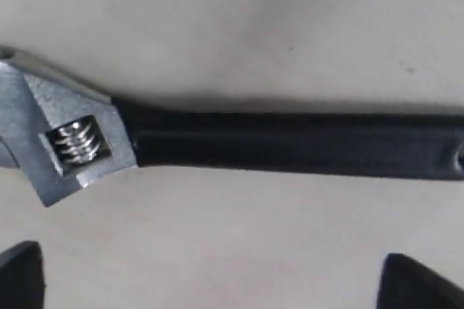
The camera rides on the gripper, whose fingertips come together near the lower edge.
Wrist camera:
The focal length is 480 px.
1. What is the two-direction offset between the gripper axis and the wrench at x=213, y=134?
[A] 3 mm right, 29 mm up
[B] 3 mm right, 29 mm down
A
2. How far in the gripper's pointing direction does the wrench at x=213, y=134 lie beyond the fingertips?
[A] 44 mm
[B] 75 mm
A
